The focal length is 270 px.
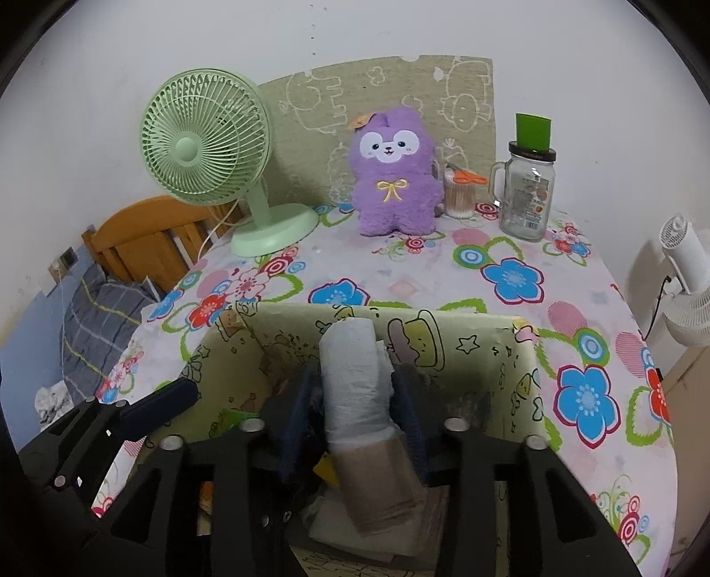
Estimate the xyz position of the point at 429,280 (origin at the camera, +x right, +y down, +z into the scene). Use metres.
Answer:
(0.091, -0.028, 0.316)

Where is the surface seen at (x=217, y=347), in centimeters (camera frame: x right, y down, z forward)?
(-9.1, 2.9, 16.6)

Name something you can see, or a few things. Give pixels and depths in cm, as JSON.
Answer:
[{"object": "purple plush toy", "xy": [393, 178], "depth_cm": 35.9}, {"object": "cartoon-print storage box", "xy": [471, 337], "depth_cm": 14.3}, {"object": "green desk fan", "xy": [209, 147], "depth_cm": 27.0}]

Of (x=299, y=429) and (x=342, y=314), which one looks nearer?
(x=299, y=429)

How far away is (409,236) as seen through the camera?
0.397 m

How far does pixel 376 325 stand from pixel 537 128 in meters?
0.341

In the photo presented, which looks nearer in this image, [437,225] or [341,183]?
[437,225]

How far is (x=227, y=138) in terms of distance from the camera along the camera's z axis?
27.2cm

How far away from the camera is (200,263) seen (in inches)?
18.19

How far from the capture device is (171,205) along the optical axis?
57.7cm

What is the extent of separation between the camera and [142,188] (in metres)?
0.579

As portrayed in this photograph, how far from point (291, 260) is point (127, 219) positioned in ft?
2.388

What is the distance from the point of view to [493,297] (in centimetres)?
27.7

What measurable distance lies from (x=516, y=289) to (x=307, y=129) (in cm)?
45.0

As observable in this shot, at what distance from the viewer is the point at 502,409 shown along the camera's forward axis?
0.406 feet

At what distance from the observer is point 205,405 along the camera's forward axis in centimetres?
15.0

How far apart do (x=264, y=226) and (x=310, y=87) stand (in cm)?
27.9

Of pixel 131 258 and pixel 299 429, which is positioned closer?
pixel 299 429
